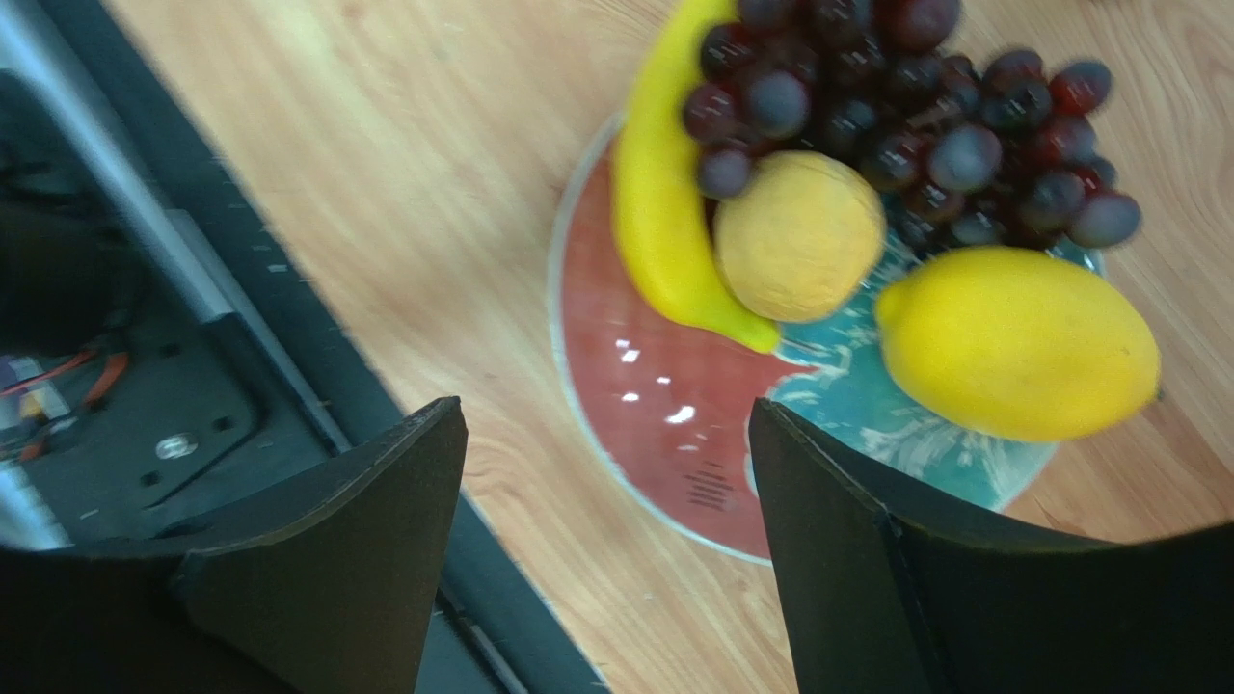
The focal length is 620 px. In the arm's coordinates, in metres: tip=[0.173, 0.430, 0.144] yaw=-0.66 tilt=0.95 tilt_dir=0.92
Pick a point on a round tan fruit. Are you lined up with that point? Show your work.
Round tan fruit: at (796, 234)
Going straight down, the gripper lands at: (615, 403)
Offset right in the image ≈ 0.061 m
Offset up in the image ≈ 0.057 m
Image right, in the arm's axes = (cos(yaw), sin(yaw)) = (cos(-0.66), sin(-0.66)) = (0.790, -0.613)
Image up, in the arm's axes = (-sin(yaw), cos(yaw)) = (0.613, 0.790)
Move = offset right × image right + offset up × image up = 0.061 × (0.790, -0.613) + 0.057 × (0.613, 0.790) = (0.083, 0.008) m
New position = tip + move = (0.173, 0.430) + (0.083, 0.008) = (0.256, 0.438) m
Length of the move = √(0.083² + 0.008²) = 0.083 m
Lined up (within 0.02 m)? 0.083 ≥ 0.02, so no
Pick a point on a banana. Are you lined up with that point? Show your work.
Banana: at (660, 218)
Going straight down, the gripper lands at: (615, 403)
Offset right in the image ≈ 0.017 m
Offset up in the image ≈ 0.068 m
Image right, in the arm's axes = (cos(yaw), sin(yaw)) = (cos(-0.66), sin(-0.66)) = (0.790, -0.613)
Image up, in the arm's axes = (-sin(yaw), cos(yaw)) = (0.613, 0.790)
Move = offset right × image right + offset up × image up = 0.017 × (0.790, -0.613) + 0.068 × (0.613, 0.790) = (0.055, 0.043) m
New position = tip + move = (0.173, 0.430) + (0.055, 0.043) = (0.228, 0.473) m
Length of the move = √(0.055² + 0.043²) = 0.070 m
Lined up (within 0.02 m)? 0.070 ≥ 0.02, so no
